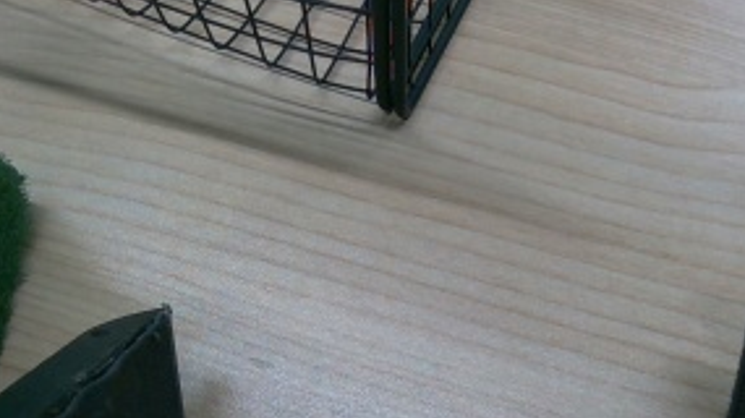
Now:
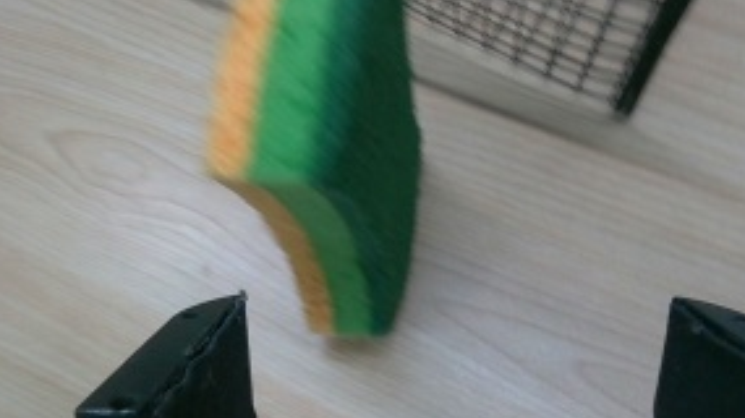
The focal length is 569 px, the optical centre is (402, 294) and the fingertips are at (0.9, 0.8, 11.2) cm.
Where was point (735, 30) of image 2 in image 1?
out of view
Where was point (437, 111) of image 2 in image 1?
[93, 132]
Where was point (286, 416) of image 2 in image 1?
out of view
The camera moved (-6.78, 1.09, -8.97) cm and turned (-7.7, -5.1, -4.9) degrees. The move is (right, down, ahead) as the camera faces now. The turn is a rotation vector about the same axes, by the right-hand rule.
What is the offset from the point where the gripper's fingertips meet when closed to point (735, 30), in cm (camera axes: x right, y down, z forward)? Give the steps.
In image 1: out of view, so can't triangulate
Estimated depth ≈ 21.9 cm
Right of the camera ≈ 13.0 cm
Down from the camera ≈ -10.3 cm
From the fingertips = (right, down, depth) − fingertips = (13.0, -10.3, 21.9) − (0.9, 0.8, 11.2) = (12.1, -11.1, 10.7) cm
Is that point where the fingertips would close? no
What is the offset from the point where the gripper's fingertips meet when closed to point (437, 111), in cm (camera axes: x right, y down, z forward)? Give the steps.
In image 1: (93, 132)
Lens distortion: small
Corrected for the turn = (93, 132) rotated by (7.7, 5.1, 4.9) degrees = (160, 30)
Disparity in x = 160 − 437 = -277 px
Pixels from centre = 160 − 402 = -242 px
Depth = (focal length × move right − pixels from centre × move ahead) / disparity = (569 × (-6.78) − (-242) × (-8.97)) / (-277) = (-3857.82 − 2170.74) / (-277) = -6028.56 / (-277) = 21.8 cm
Right of the camera = (x − centre x) × depth / focal length = (437 − 402) × 21.8 / 569 = 1.3 cm
Down from the camera = (y − centre y) × depth / focal length = (111 − 294) × 21.8 / 569 = -7.0 cm
From the fingertips = (right, down, depth) − fingertips = (1.3, -7.0, 21.8) − (0.9, 0.8, 11.2) = (0.4, -7.8, 10.6) cm
Is that point where the fingertips would close? no
